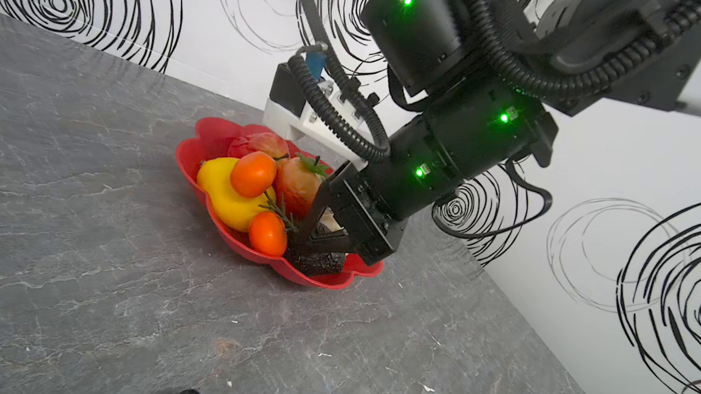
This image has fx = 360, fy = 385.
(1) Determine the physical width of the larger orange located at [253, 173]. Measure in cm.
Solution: Around 3.6cm
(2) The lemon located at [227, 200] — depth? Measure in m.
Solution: Around 0.333m
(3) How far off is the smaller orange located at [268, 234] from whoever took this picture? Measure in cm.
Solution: Around 32.1cm
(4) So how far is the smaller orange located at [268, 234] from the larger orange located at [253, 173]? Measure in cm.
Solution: Around 5.2cm
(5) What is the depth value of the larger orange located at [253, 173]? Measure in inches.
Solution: Around 12.5in
